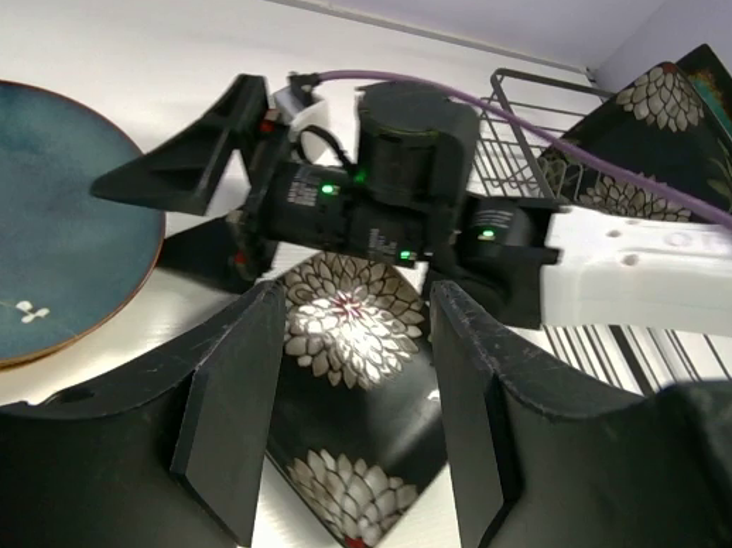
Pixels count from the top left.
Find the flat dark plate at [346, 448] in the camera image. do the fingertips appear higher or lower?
Higher.
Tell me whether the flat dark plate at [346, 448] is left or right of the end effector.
Left.
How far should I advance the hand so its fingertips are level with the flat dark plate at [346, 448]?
1.8 in.
